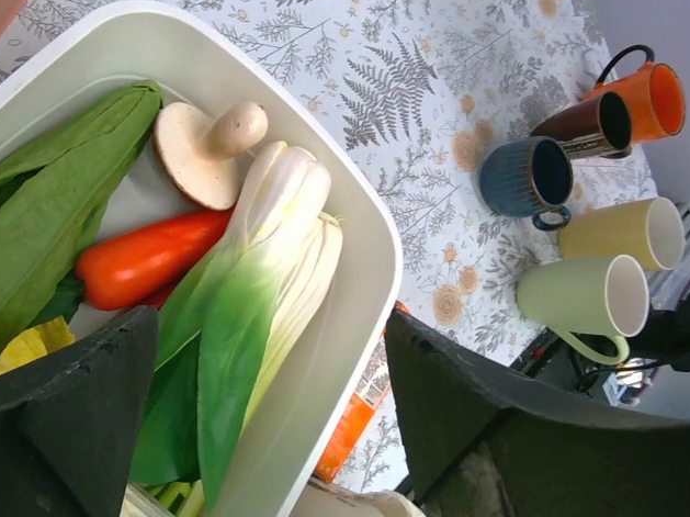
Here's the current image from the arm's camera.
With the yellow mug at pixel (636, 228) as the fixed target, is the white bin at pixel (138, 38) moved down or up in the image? Down.
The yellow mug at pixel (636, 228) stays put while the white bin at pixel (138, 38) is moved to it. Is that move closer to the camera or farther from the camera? Farther.
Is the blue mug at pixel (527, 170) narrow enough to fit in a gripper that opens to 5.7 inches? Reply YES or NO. YES.
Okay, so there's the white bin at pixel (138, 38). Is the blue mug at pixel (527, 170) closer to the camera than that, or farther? Farther.
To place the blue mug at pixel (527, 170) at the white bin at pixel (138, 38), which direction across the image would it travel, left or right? Left.
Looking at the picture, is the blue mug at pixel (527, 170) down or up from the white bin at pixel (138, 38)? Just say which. Down.
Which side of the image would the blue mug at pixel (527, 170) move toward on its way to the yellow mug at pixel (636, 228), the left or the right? Right.
